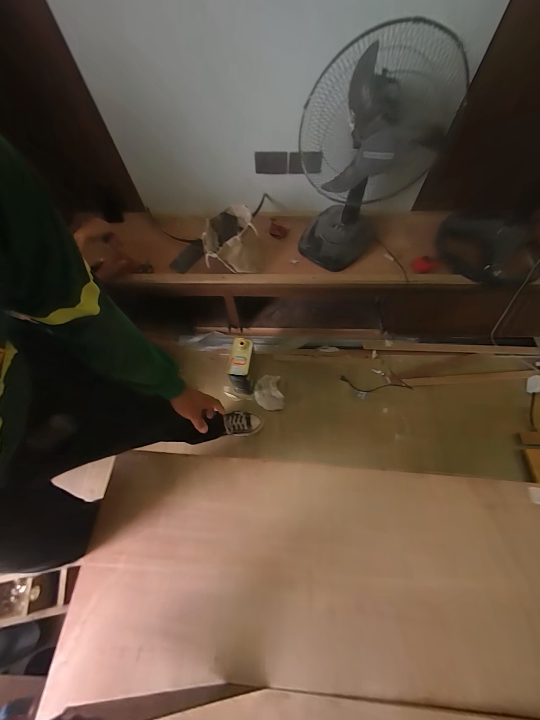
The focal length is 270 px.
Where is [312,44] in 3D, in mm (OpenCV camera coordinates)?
(84, -623, 531)

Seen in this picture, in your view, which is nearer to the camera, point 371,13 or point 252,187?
point 371,13

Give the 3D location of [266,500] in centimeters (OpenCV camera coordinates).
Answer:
(-0.9, 37.5, 71.6)

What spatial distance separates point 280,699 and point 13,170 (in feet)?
3.114

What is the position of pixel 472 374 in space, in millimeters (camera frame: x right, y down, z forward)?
(913, 66, 1210)

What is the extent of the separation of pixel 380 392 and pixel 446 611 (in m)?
0.771

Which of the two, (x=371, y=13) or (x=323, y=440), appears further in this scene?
(x=323, y=440)

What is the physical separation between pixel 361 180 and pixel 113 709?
1.325 metres

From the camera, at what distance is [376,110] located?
675mm

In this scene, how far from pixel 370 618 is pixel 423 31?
1.244 meters

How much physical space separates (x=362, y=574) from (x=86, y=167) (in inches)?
65.77

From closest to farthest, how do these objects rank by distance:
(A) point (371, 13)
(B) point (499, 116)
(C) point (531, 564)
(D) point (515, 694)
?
1. (A) point (371, 13)
2. (D) point (515, 694)
3. (C) point (531, 564)
4. (B) point (499, 116)

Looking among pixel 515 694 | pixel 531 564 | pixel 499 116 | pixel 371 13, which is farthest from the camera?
pixel 499 116

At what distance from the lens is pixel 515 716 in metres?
0.519

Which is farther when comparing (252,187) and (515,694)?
(252,187)

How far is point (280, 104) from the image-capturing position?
2.682 ft

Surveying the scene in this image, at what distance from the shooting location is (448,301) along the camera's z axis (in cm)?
112.8

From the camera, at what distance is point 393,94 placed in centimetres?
64.0

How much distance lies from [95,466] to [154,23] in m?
1.550

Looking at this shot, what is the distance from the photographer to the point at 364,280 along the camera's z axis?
1.008 m

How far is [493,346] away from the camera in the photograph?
48.19 inches

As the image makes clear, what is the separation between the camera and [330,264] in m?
1.060

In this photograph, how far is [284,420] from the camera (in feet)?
4.043
